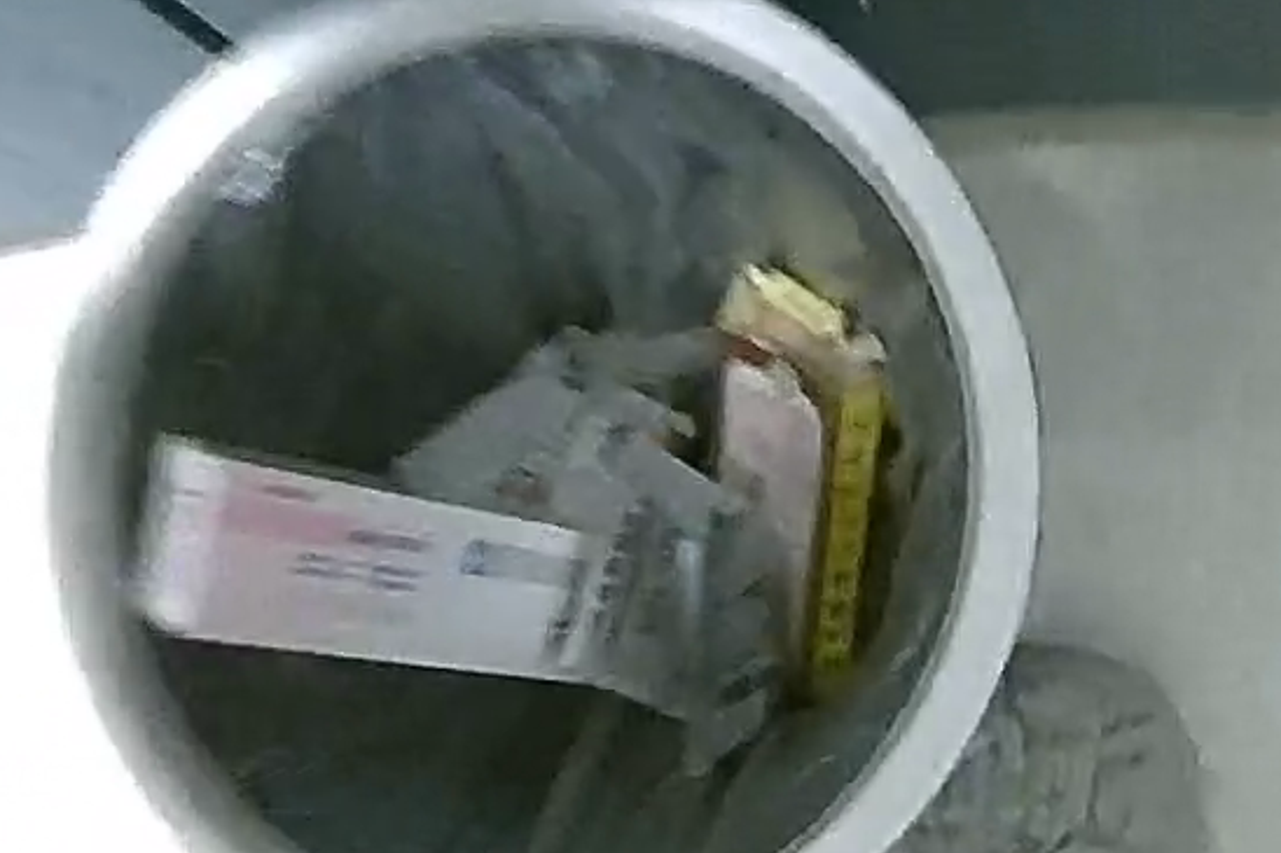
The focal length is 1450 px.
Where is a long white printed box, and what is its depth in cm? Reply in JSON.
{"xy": [258, 555], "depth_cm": 27.3}
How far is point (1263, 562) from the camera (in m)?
0.491
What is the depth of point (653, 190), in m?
0.340
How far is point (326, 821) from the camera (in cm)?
32.5
